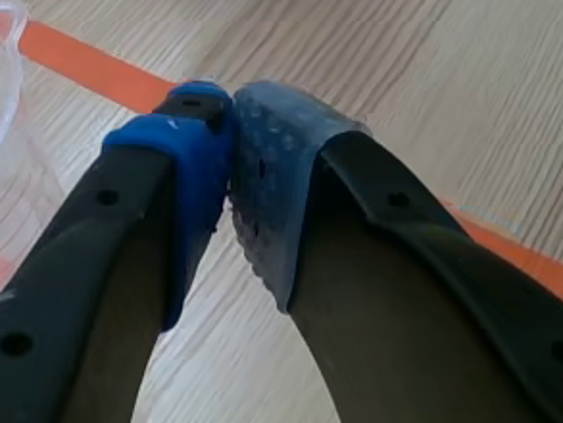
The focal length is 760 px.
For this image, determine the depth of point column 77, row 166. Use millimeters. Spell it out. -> Two hundred ninety-eight millimetres
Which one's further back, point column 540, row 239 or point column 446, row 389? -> Point column 540, row 239
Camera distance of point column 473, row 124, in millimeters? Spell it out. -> Two hundred ninety-eight millimetres
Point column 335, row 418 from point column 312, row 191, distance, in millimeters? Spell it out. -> One hundred fifty-eight millimetres
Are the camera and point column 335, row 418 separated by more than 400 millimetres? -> No
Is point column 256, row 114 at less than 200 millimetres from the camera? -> Yes
